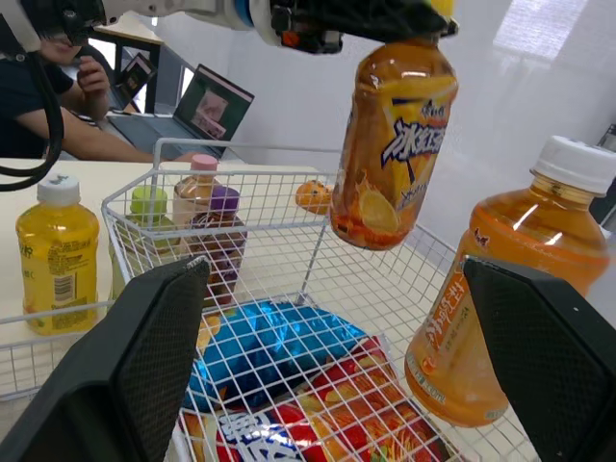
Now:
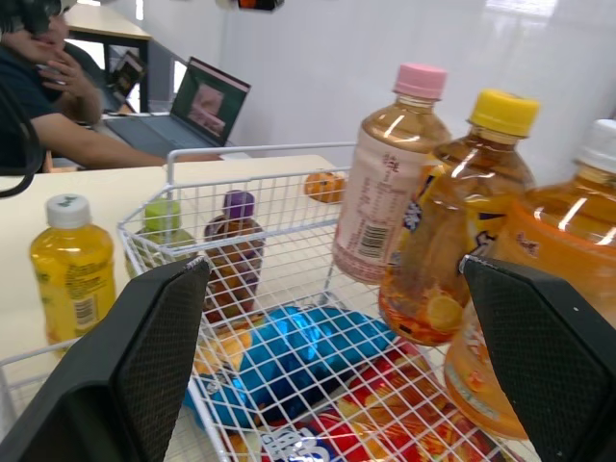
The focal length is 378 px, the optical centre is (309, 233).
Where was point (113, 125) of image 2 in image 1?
[116, 122]
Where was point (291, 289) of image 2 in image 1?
[268, 286]
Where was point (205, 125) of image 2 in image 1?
[206, 130]
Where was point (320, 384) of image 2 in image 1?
[287, 381]
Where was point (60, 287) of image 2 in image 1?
[42, 261]
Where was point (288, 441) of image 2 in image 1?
[243, 423]
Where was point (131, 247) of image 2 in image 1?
[112, 223]
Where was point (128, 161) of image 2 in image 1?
[127, 157]
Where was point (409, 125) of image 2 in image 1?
hidden
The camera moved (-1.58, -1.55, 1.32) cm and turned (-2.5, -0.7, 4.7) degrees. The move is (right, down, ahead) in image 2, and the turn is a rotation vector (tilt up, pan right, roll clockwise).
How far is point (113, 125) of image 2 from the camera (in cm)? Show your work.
Match in image 1: (116, 122)
Lens distortion: small
With the camera's turn undone = (116, 122) rotated by (2.5, 0.7, -4.7) degrees = (110, 121)
Parallax in y = 121 - 125 = -4 px, too small to triangulate
Depth ≈ 115.8 cm
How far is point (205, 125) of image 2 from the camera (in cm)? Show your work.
Match in image 1: (206, 130)
Lens distortion: small
With the camera's turn undone = (206, 130) rotated by (2.5, 0.7, -4.7) degrees = (201, 121)
Parallax in x = 201 - 205 = -4 px, too small to triangulate
Depth ≈ 120.6 cm
